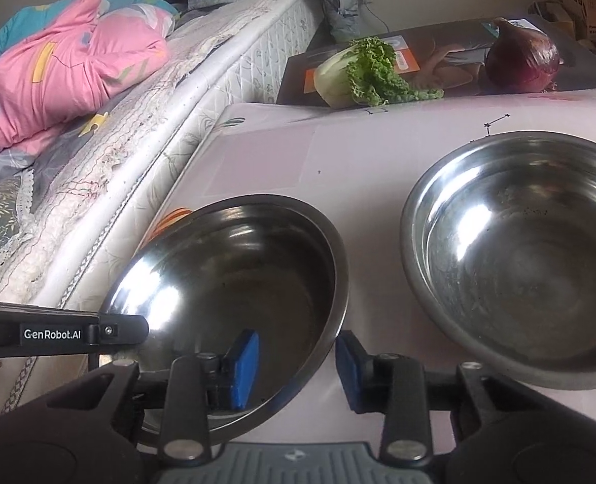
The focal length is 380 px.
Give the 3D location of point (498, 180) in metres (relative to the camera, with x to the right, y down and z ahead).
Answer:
(0.127, -0.039, 0.214)

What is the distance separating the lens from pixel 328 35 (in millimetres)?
1439

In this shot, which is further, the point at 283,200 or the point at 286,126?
the point at 286,126

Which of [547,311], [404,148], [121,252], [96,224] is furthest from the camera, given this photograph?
[121,252]

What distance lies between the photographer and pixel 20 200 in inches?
16.26

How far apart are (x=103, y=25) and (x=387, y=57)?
67.4 cm

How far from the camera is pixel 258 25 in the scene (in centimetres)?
79.3

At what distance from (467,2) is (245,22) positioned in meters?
1.16

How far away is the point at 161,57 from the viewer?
0.69 meters

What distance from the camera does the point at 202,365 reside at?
3.52 inches

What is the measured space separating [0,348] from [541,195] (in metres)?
0.30

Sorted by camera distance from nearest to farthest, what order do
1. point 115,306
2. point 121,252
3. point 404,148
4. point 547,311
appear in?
point 547,311
point 115,306
point 404,148
point 121,252

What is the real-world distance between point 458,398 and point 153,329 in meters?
0.18

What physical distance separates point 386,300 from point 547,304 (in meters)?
0.10

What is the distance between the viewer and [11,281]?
0.977ft

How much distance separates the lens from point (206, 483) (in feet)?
0.15

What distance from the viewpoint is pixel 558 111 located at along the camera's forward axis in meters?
0.28

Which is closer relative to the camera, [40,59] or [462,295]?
[462,295]

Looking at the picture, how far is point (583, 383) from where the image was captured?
0.11 meters

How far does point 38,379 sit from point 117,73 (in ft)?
1.85

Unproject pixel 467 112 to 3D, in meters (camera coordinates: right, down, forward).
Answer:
(0.158, -0.121, 0.314)

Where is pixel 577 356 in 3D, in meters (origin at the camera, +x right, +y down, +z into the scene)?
(0.141, 0.057, 0.146)

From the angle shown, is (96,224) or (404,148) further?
(96,224)
